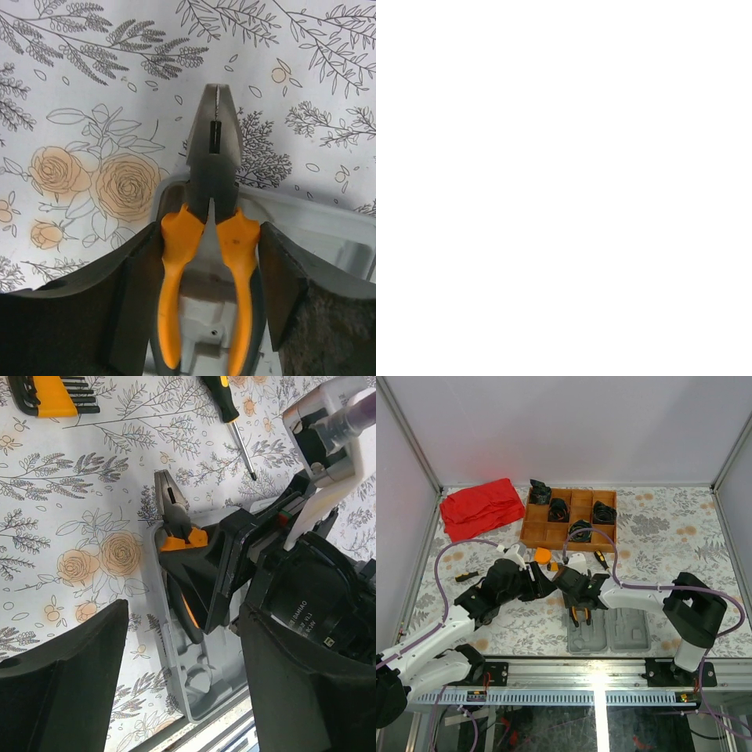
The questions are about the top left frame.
**How far away from the viewer does the grey case located at (x=326, y=227) sit? (Unit: cm) Roughly is fine.**
About 15cm

**What's the distance to point (x=119, y=130) from the camera position? (Unit: cm) Roughly is fine.**
About 17cm

**Distance from camera to point (x=187, y=281): does it exceed 14cm?**
Yes

**Camera-to-flowered table located at (x=351, y=94) range? (Unit: cm) Roughly is fine.**
About 15cm

**From this vantage point, how far off is point (x=370, y=265)? (Unit: cm) Roughly is fine.**
About 15cm

**which one closer to camera, point (x=256, y=128) or point (x=135, y=312)?**
Point (x=135, y=312)

**Does point (x=339, y=203) fall at a range of less than 31cm from the camera?**
Yes

